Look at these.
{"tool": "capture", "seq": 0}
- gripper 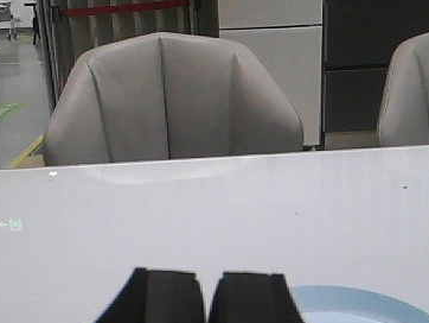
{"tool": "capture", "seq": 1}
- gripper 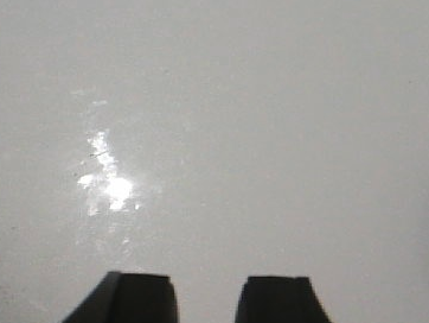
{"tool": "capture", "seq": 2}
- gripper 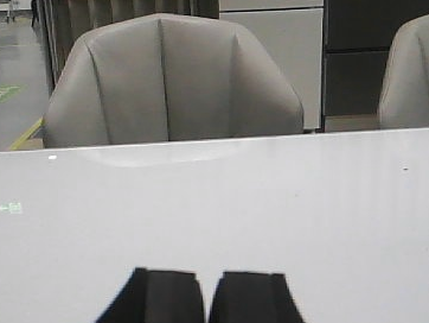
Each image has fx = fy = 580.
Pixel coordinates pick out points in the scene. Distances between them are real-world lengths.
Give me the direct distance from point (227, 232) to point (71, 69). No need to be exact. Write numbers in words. sixty-five centimetres
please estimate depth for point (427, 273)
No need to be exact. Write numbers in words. fifty centimetres
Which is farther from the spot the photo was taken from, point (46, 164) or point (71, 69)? point (71, 69)
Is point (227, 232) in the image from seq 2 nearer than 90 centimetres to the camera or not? yes
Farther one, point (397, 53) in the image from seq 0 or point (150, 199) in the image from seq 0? point (397, 53) in the image from seq 0
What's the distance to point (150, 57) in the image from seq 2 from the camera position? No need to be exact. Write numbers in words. one hundred seventeen centimetres
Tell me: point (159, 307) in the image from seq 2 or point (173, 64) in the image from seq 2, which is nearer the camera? point (159, 307) in the image from seq 2
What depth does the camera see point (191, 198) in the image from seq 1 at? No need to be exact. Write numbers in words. thirty-nine centimetres
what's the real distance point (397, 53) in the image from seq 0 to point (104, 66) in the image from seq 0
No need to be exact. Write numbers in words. fifty-seven centimetres
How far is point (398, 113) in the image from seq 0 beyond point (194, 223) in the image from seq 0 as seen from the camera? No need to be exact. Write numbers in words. thirty-six centimetres
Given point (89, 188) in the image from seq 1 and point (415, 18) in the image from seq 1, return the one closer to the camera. point (89, 188) in the image from seq 1
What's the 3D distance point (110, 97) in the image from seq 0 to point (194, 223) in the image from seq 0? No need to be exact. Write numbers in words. fifty-four centimetres
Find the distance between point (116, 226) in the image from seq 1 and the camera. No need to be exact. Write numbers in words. thirty-seven centimetres
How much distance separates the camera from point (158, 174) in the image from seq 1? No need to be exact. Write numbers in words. forty centimetres
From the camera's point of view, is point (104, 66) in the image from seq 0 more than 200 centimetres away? no
